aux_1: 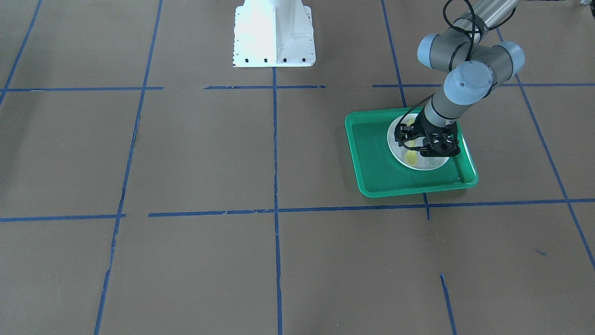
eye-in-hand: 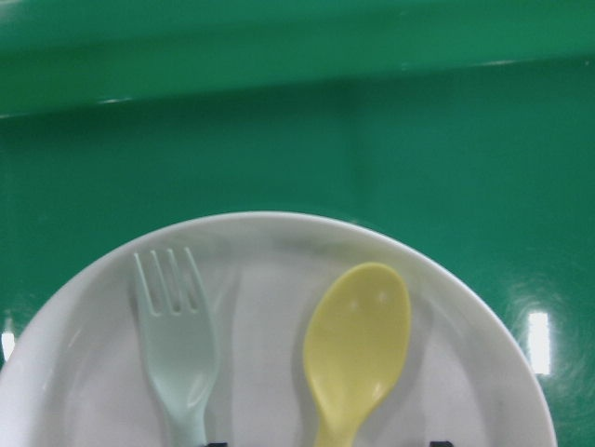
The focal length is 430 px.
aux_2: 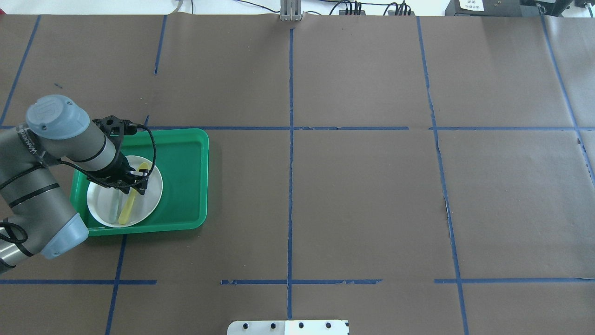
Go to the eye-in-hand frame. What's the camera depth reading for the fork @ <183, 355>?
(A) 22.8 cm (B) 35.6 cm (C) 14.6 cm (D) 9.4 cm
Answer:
(C) 14.6 cm
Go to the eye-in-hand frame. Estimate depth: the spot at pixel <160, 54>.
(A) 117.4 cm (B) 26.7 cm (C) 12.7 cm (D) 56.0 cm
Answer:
(C) 12.7 cm
